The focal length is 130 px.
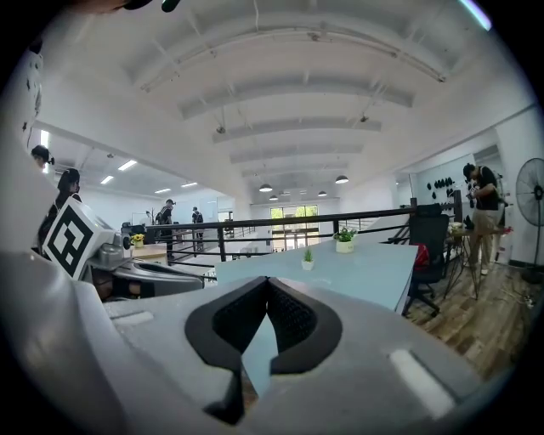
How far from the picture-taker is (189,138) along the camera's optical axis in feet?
9.301

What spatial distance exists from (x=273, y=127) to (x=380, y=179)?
4.190m

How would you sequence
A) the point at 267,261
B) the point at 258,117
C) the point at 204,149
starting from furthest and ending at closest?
1. the point at 204,149
2. the point at 258,117
3. the point at 267,261

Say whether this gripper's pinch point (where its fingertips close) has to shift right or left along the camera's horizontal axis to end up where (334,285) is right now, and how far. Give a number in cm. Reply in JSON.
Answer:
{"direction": "right", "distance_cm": 26.1}

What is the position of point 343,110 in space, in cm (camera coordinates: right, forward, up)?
(206.2, 264.0, 287.7)

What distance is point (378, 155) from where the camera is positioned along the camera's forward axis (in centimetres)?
353.5

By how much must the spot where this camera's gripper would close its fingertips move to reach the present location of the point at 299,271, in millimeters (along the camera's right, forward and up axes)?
(162, 494, -229)

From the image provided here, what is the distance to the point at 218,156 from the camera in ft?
14.490

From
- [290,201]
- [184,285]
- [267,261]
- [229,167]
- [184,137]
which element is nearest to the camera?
[184,285]

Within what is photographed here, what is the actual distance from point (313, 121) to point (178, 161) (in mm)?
3931

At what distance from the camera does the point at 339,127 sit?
322.9cm

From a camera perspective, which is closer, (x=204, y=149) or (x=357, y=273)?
(x=357, y=273)

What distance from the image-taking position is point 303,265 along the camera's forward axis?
0.604 meters

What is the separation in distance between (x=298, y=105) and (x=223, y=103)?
1845mm

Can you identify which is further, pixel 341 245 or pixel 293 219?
pixel 293 219

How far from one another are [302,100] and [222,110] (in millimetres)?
1941

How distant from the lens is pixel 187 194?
5.553m

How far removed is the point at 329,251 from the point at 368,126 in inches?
185.76

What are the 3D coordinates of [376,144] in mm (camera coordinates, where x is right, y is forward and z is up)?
(3914, 3516, 2584)

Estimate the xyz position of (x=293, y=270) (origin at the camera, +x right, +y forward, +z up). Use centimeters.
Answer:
(12.9, 62.1, -28.5)

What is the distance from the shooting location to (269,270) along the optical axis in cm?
64.5

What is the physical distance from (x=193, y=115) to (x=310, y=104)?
2.895 m

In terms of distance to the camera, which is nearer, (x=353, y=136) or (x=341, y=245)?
(x=341, y=245)

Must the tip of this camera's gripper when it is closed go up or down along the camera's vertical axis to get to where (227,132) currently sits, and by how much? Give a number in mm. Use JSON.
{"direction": "up", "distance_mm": 2641}

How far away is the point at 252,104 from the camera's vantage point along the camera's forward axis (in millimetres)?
2545

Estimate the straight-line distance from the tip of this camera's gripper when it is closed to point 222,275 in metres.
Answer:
0.593

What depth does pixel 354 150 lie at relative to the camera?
440.9cm
